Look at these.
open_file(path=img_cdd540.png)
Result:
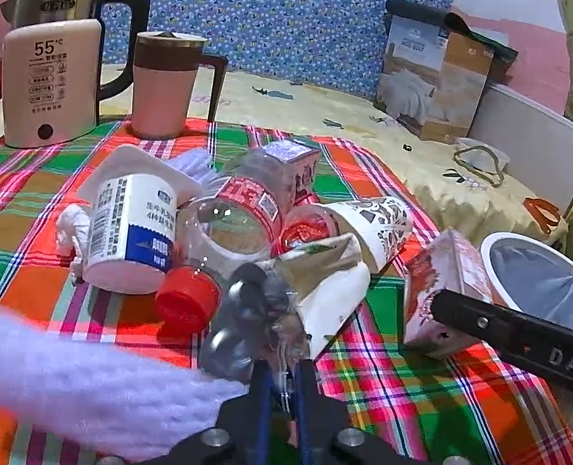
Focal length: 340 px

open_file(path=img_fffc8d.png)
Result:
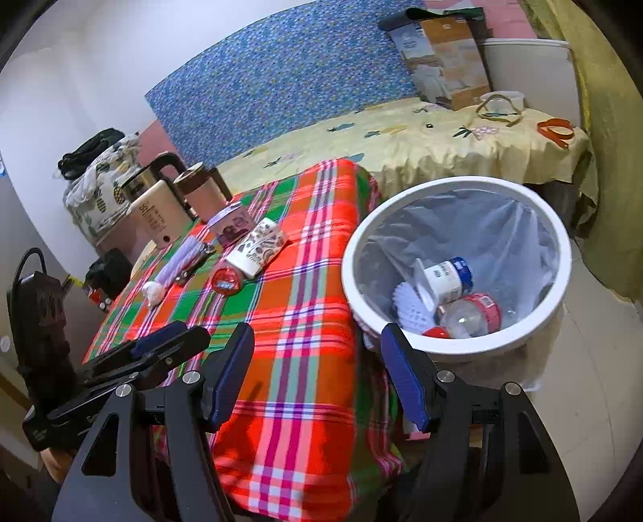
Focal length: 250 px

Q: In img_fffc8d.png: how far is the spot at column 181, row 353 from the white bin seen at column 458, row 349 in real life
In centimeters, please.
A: Taking depth into account, the white bin seen at column 458, row 349 and the spot at column 181, row 353 are 18.5 cm apart.
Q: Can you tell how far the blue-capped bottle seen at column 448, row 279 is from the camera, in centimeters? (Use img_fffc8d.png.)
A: Measured from the camera, the blue-capped bottle seen at column 448, row 279 is 25.1 cm away.
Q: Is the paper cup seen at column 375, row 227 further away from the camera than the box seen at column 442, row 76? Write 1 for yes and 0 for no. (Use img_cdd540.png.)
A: 0
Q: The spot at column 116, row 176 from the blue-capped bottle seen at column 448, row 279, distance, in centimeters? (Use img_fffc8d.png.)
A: The straight-line distance between the spot at column 116, row 176 and the blue-capped bottle seen at column 448, row 279 is 144.6 cm.
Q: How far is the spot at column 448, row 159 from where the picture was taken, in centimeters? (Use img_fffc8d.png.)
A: The spot at column 448, row 159 is at a depth of 54.7 cm.
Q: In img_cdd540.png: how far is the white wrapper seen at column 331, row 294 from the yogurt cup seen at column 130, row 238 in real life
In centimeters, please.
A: The Euclidean distance from the yogurt cup seen at column 130, row 238 to the white wrapper seen at column 331, row 294 measures 11.7 cm.
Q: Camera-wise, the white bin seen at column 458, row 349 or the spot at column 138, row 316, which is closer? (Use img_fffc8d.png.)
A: In the depth comparison of the white bin seen at column 458, row 349 and the spot at column 138, row 316, the closer one is the white bin seen at column 458, row 349.
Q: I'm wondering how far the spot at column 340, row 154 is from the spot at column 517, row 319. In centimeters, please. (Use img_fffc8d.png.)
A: In the real scene, the spot at column 517, row 319 and the spot at column 340, row 154 are separated by 76.2 cm, point to point.
